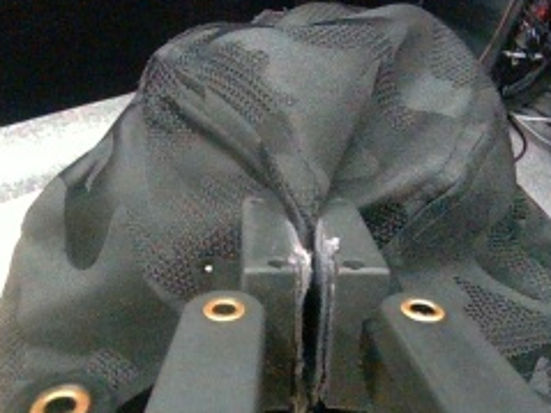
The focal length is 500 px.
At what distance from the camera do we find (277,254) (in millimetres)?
87

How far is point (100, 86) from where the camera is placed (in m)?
1.376

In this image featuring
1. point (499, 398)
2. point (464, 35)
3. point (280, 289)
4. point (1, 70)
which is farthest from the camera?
point (464, 35)

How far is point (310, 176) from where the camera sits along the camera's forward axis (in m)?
0.115

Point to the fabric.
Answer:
(310,141)

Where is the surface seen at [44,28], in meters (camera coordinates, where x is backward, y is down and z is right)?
(-1.177, -0.430, -0.558)

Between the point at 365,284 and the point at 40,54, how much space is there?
1.341 metres

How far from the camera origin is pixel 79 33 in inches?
48.71

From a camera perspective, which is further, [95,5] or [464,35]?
[464,35]

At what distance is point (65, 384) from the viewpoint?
0.060m

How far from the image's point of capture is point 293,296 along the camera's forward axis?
0.083 meters

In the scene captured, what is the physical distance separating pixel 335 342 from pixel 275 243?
2.0 centimetres

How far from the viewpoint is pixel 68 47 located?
1.244m

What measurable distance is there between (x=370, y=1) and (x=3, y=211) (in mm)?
1231

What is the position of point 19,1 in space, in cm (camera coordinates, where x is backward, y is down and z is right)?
(-109.9, -46.6, -58.1)

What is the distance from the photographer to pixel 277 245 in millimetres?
90

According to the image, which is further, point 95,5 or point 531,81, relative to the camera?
point 531,81
